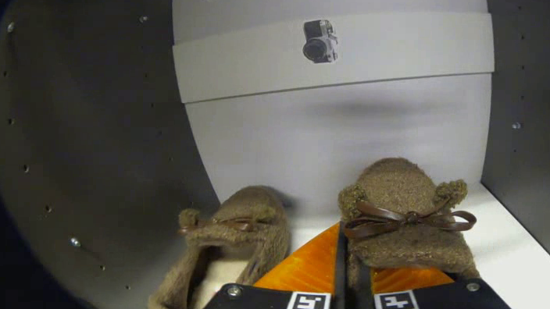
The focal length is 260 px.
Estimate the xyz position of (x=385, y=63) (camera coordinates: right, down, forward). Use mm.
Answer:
(98, -95, 204)

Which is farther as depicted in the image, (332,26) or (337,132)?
(337,132)

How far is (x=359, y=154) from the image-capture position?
254mm

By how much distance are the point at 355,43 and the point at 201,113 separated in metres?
0.181

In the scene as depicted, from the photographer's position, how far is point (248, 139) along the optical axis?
27.5 centimetres

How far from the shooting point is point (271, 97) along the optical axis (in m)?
0.246

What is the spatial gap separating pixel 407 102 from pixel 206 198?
10.23 inches

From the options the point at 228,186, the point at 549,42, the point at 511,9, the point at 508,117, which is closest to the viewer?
the point at 549,42

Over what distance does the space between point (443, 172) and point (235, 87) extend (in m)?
0.252

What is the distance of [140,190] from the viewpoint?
0.673 ft

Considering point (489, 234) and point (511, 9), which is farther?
point (489, 234)

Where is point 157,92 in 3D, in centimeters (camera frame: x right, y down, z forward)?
(-12.2, -6.3, 23.1)

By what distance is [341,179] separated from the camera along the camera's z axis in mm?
275

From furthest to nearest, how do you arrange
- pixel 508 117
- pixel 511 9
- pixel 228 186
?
pixel 228 186
pixel 508 117
pixel 511 9

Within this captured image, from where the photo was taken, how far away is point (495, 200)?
0.205 meters

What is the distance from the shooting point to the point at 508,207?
182 millimetres

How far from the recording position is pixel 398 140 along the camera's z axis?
0.237 m

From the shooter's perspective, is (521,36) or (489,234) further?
(489,234)

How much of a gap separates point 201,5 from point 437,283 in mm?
310

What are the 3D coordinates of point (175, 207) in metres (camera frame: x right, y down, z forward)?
(-0.107, 0.065, 0.249)

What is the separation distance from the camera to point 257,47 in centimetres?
22.6

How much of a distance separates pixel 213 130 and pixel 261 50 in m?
0.112

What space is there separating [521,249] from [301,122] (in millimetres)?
262
